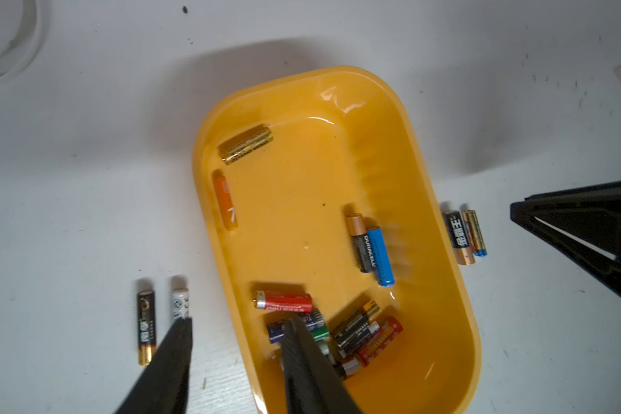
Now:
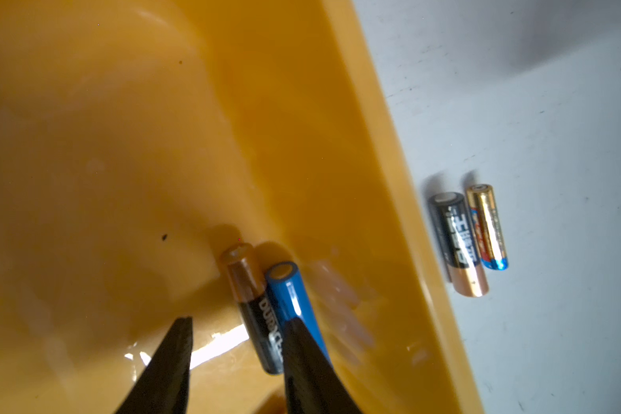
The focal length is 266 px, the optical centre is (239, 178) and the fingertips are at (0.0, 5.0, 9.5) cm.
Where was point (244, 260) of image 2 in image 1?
[355, 217]
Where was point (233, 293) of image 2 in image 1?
[350, 232]
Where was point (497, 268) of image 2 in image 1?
[480, 254]
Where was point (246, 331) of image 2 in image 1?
[352, 248]
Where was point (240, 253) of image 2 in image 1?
[355, 215]
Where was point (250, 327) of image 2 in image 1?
[354, 247]
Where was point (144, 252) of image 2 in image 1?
[316, 209]
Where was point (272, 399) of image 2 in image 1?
[362, 295]
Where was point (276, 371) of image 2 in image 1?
[366, 271]
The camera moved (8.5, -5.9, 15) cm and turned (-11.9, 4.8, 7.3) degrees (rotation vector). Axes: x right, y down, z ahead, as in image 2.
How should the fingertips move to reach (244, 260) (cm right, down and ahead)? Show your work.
Match in image 1: (355, 217)
Lens distortion: small
Corrected for the turn = (355, 217) rotated by (11.9, -4.8, -7.3) degrees = (329, 148)
Disparity in y = 148 - 260 = -112 px
Pixels from centre = 148 - 178 = -30 px
Depth = (focal length * move down - pixels from centre * move ahead) / disparity = (266 * (-5.9) - (-30) * 15) / (-112) = (-1569.4 - (-450)) / (-112) = -1119.4 / (-112) = 10.0 cm
Right of the camera ~ 0.2 cm
Down from the camera ~ 2.9 cm
From the fingertips = (right, down, depth) - fingertips = (0.2, 2.9, 10.0) - (0.0, 5.0, 9.5) = (0.2, -2.1, 0.5) cm
Would the fingertips close on that exact spot? maybe
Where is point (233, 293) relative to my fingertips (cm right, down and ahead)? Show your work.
Match in image 1: (350, 232)
Lens distortion: small
Corrected for the turn = (350, 232) rotated by (11.9, -4.8, -7.3) degrees = (325, 163)
Disparity in y = 163 - 293 = -130 px
Pixels from centre = 163 - 178 = -15 px
Depth = (focal length * move down - pixels from centre * move ahead) / disparity = (266 * (-5.9) - (-15) * 15) / (-130) = (-1569.4 - (-225)) / (-130) = -1344.4 / (-130) = 10.3 cm
Right of the camera ~ -0.2 cm
Down from the camera ~ 4.2 cm
From the fingertips = (right, down, depth) - fingertips = (-0.2, 4.2, 10.3) - (0.0, 5.0, 9.5) = (-0.2, -0.8, 0.8) cm
Would the fingertips close on that exact spot? maybe
